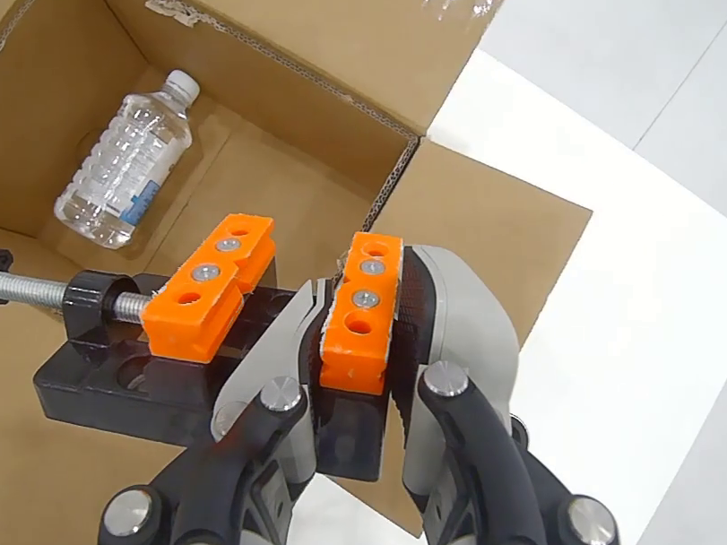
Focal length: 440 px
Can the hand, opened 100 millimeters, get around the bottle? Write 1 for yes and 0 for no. 1
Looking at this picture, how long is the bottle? 186 millimeters.
